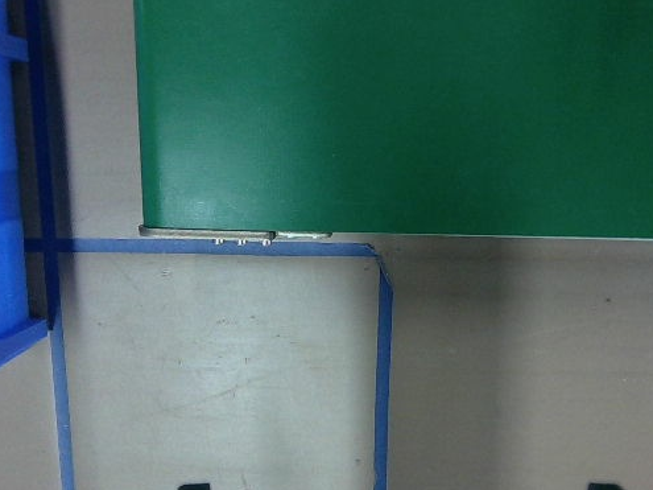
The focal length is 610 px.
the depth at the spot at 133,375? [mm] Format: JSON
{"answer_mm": 458}
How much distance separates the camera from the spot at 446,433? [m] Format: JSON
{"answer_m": 0.453}
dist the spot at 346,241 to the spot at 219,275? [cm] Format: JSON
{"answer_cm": 9.5}
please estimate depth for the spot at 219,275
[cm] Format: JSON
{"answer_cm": 44.4}
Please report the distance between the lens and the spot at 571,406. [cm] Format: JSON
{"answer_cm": 44.5}
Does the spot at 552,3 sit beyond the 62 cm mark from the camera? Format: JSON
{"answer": false}
